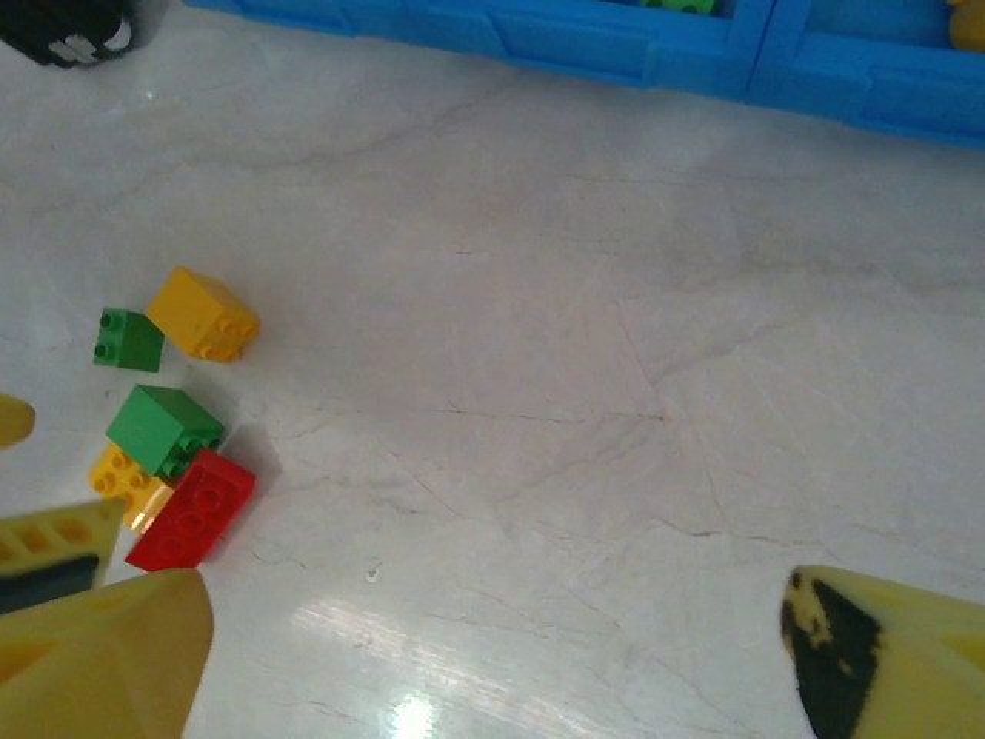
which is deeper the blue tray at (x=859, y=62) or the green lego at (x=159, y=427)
The green lego.
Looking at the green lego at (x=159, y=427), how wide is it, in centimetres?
4.6 centimetres.
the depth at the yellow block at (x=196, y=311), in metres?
0.306 metres.
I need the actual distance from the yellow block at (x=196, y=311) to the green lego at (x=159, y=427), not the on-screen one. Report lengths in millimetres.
61 millimetres.
